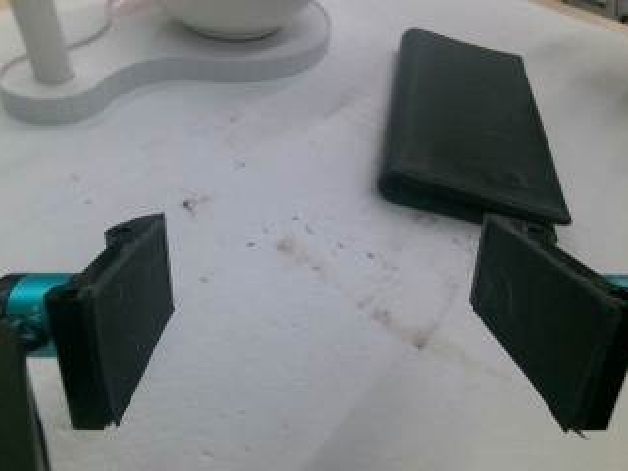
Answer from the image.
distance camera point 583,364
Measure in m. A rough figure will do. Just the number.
0.07
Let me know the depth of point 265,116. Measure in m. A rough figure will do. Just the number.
0.26
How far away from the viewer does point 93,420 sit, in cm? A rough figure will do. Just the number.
7
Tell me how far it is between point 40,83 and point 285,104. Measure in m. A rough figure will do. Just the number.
0.14
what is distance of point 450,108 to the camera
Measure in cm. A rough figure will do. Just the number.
26
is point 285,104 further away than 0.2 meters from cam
Yep
